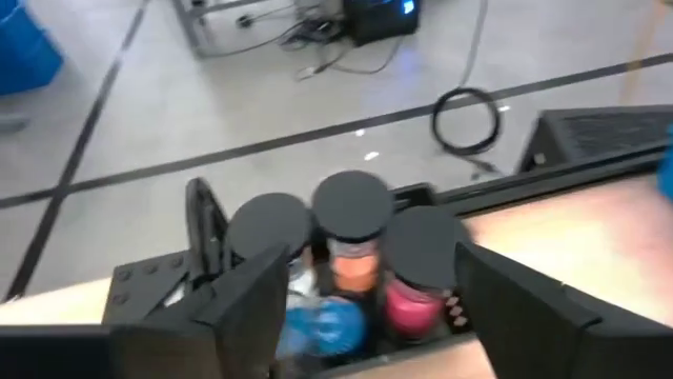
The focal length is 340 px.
> Find the real distance, not the image one, between pixel (240, 156) and pixel (487, 152). Report lengths in m. Reply in plain English.
About 1.1 metres.
> Work out how far pixel (624, 145) is from pixel (153, 31). Report lengths in m. Reply in plain English.
They're about 3.1 metres apart.
> Pixel (153, 31) — depth in m? Reply in plain English.
2.7 metres or so.
> What's the z-distance of pixel (619, 224) from the camera in m? Reply in plain English.
0.3 metres.
> what is distance between pixel (220, 133) and pixel (619, 224)
Report lengths in m. Reply in plain English.
Around 1.8 metres.
> please estimate depth for pixel (624, 145)
Report lengths in m. Reply in plain English.
Pixel (624, 145) sits about 0.7 metres away.
